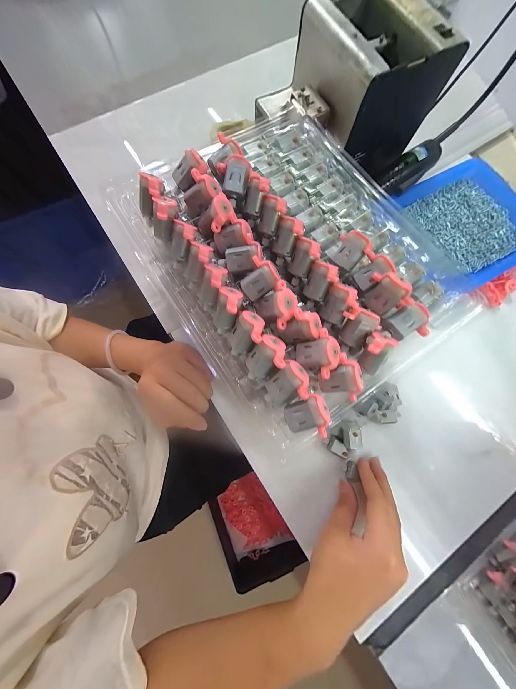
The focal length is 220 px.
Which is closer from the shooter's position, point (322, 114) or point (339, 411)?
point (339, 411)

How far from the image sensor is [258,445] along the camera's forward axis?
27.0 centimetres

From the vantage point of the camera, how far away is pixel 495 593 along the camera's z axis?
0.756 ft

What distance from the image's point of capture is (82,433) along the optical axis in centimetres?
22.9

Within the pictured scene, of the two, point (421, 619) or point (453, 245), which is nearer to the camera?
point (421, 619)

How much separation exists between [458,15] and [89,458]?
1017 millimetres

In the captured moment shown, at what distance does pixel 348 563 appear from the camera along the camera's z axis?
18.4 cm

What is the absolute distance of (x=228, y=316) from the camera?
0.156 meters

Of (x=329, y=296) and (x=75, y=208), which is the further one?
(x=75, y=208)

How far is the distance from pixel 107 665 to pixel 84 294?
3.930ft

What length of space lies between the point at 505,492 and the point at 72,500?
468 millimetres

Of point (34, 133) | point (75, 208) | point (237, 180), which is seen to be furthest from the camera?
point (75, 208)

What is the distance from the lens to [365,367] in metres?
0.157

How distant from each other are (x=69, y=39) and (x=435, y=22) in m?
0.728

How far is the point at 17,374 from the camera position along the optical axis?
0.196 meters

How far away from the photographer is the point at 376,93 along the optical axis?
0.220 m

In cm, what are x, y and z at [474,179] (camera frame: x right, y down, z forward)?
(35.2, -26.8, 35.3)

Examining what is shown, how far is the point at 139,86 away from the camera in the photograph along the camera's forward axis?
0.391 metres

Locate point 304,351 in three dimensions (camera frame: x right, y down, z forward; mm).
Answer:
(33, 5, 154)

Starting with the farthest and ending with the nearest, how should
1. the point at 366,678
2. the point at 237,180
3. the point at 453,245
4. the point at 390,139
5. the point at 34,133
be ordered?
1. the point at 366,678
2. the point at 34,133
3. the point at 453,245
4. the point at 390,139
5. the point at 237,180

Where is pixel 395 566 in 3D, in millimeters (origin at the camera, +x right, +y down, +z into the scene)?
(110, 178, 174)

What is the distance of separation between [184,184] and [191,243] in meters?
0.060

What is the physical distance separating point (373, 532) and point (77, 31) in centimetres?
99.0
